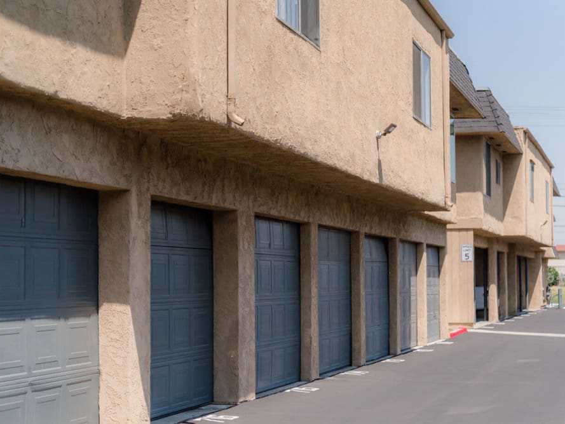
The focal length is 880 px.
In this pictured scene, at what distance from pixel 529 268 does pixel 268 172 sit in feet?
122

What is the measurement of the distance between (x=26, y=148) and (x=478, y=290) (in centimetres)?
2827

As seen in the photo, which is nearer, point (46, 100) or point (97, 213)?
point (46, 100)

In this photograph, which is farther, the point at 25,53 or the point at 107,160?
the point at 107,160

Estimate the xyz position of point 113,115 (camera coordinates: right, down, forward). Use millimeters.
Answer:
(-1580, -903, 8203)

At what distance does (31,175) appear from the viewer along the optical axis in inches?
299

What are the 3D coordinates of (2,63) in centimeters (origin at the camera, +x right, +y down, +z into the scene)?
(-215, -114, 676)

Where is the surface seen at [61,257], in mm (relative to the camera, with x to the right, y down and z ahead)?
(-2103, 430, 8366)

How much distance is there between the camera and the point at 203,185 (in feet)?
34.3

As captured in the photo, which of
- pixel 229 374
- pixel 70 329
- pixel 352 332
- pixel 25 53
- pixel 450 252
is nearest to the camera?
pixel 25 53

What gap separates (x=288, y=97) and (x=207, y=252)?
8.06ft

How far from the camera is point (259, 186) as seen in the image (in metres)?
12.0

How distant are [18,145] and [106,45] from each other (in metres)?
1.41

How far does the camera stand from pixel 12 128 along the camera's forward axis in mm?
7214

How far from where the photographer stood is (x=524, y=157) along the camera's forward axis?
112 feet

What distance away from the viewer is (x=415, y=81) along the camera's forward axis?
16.6 meters

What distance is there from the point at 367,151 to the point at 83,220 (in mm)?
5461

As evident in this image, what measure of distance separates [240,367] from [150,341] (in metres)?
2.22

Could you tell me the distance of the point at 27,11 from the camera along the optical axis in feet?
23.3

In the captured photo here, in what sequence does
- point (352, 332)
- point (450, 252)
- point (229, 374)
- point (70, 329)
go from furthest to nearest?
point (450, 252) → point (352, 332) → point (229, 374) → point (70, 329)

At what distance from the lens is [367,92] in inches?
520

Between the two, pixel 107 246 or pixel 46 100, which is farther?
pixel 107 246

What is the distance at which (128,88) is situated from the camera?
27.3 ft
